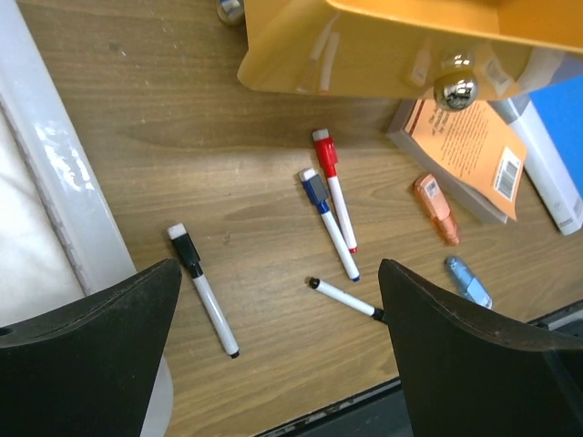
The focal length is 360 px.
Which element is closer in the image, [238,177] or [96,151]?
[96,151]

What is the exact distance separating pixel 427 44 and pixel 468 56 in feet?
0.112

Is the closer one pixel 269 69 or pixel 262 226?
pixel 269 69

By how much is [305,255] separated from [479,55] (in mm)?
195

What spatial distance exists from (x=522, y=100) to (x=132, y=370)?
1.597 feet

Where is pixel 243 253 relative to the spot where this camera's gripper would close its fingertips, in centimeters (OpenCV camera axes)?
(-3.4, 0.6, 13.6)

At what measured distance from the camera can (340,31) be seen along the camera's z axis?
0.430 feet

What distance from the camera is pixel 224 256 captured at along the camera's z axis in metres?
0.278

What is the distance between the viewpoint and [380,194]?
34.7 cm

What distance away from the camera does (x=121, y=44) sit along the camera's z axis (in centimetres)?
24.4

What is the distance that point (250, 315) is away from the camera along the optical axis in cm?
28.8

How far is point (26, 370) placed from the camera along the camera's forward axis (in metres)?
0.065

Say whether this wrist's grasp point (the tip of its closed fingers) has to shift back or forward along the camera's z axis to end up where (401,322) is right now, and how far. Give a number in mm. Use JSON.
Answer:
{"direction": "back", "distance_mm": 28}

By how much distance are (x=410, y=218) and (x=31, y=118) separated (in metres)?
0.319

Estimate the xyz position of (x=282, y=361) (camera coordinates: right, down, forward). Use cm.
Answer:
(-0.9, 11.8, 30.1)

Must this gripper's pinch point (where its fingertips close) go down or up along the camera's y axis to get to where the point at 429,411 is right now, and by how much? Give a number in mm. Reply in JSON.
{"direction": "down", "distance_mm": 32}

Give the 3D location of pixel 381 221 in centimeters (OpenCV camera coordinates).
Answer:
(8.5, -0.1, 34.8)

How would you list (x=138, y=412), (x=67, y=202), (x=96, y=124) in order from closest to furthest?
(x=138, y=412)
(x=67, y=202)
(x=96, y=124)

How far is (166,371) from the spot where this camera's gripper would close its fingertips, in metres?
0.071

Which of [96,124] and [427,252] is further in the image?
[427,252]

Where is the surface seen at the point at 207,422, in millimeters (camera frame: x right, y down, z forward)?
(-67, 154, 273)

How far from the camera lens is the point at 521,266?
1.484 feet

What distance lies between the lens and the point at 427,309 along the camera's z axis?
97 millimetres

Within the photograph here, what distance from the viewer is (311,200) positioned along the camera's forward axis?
0.306 m

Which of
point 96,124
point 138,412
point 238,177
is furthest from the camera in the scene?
point 238,177

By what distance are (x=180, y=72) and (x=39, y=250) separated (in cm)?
16.6

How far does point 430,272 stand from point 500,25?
0.232 metres
